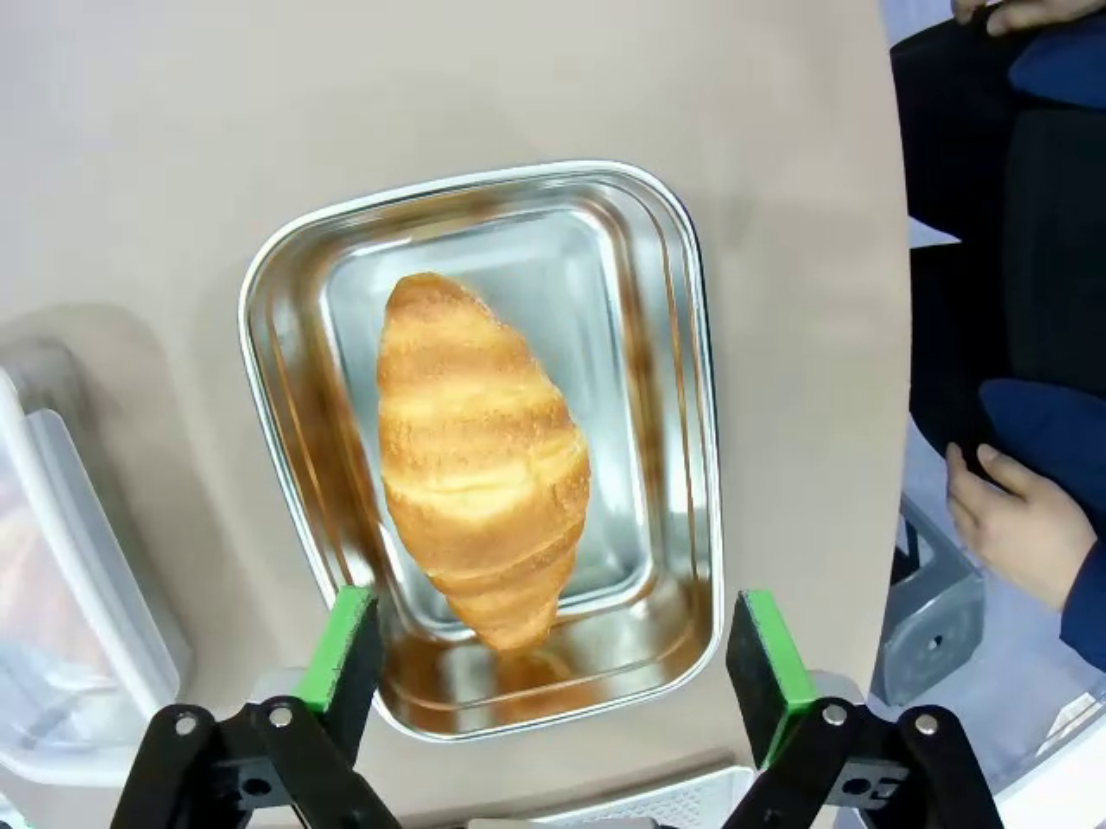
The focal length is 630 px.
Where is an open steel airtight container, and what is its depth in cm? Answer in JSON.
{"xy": [692, 398], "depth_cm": 18.7}
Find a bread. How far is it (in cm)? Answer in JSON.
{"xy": [481, 453], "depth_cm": 18.5}
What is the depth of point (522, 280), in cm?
21.5
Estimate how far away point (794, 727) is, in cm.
8.8
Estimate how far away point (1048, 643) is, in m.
1.78
